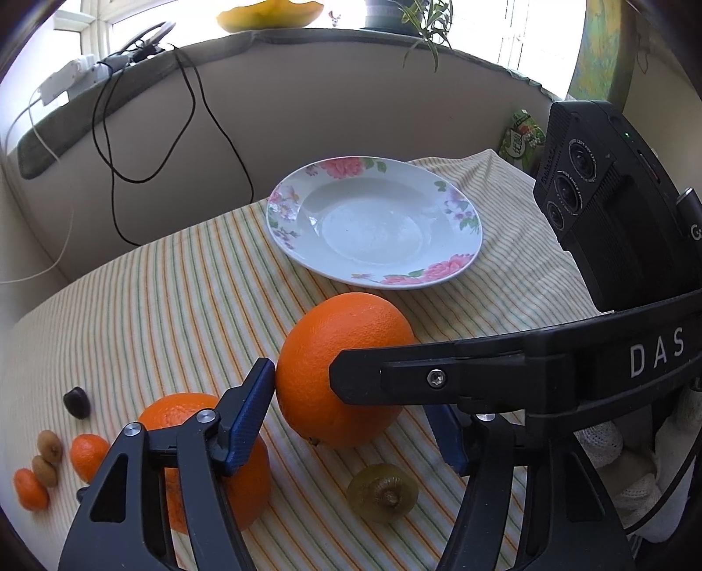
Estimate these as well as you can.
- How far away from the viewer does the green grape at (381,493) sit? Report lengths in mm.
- 91 mm from the camera.
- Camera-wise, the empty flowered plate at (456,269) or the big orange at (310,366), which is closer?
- I'd say the big orange.
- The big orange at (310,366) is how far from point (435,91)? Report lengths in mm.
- Somewhere around 610 mm.
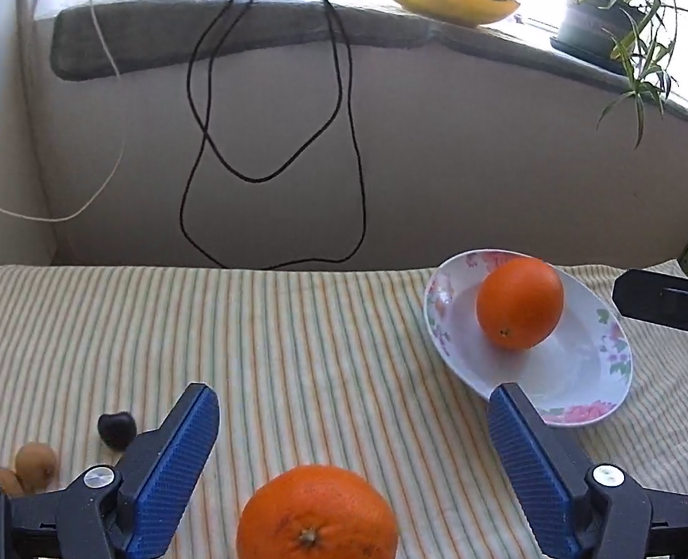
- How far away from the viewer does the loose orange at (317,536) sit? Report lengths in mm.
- 153 mm from the camera.
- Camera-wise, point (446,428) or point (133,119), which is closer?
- I'd say point (446,428).
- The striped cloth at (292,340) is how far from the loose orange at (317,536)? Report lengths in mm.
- Somewhere around 163 mm.
